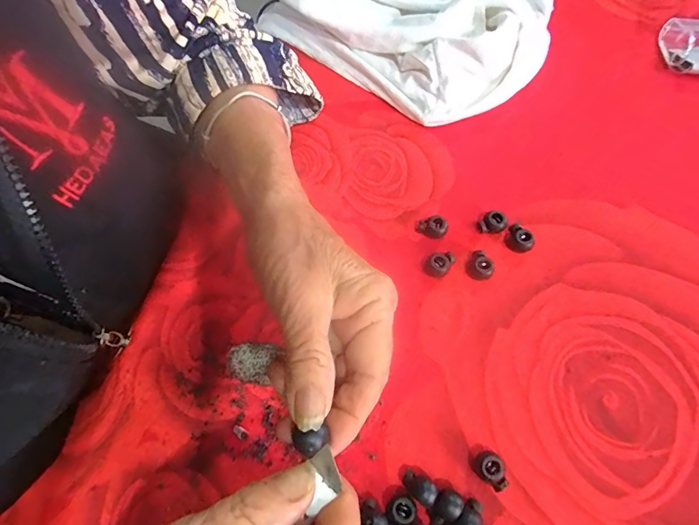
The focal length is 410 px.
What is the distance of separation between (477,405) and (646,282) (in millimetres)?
139

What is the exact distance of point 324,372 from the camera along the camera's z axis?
0.18 m

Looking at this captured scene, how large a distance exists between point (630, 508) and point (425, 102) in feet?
0.94

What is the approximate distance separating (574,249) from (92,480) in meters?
0.32

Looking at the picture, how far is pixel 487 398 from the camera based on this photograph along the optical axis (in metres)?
0.24

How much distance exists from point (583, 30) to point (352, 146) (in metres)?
0.24

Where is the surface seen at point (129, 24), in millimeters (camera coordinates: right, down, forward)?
(-124, -134, 232)

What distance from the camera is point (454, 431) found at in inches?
9.35

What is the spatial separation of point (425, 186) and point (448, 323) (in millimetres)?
102

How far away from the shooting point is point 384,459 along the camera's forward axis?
23.3 centimetres

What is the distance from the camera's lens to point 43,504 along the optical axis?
0.22 m

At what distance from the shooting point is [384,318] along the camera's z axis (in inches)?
7.59

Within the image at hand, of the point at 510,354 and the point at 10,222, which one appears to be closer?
the point at 10,222

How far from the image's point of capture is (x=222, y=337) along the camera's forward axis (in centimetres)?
25.7

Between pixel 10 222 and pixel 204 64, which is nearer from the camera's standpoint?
pixel 10 222

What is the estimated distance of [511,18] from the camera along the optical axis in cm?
29.2

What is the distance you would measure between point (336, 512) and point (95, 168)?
0.618 feet

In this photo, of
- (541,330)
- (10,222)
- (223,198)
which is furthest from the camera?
(223,198)

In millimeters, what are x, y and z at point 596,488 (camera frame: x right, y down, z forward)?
(134, 123, 223)

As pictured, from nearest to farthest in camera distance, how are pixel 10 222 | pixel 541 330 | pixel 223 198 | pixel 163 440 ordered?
1. pixel 10 222
2. pixel 163 440
3. pixel 541 330
4. pixel 223 198

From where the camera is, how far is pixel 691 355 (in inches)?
9.69

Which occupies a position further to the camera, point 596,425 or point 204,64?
point 204,64

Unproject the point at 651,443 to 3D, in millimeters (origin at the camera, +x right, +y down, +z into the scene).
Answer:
(169, 101, 230)
